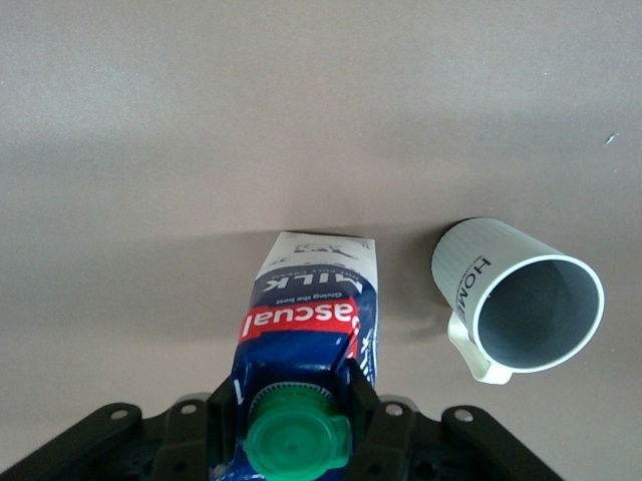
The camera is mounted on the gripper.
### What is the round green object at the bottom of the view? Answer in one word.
Cap

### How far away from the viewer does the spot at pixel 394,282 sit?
approximately 333 millimeters

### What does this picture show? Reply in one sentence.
A black gripper is around a blue and white milk carton with a green cap, and a white mug stands to its right on a plain pale surface.

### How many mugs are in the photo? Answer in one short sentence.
There is one mug.

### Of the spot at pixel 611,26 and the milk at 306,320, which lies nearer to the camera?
the milk at 306,320

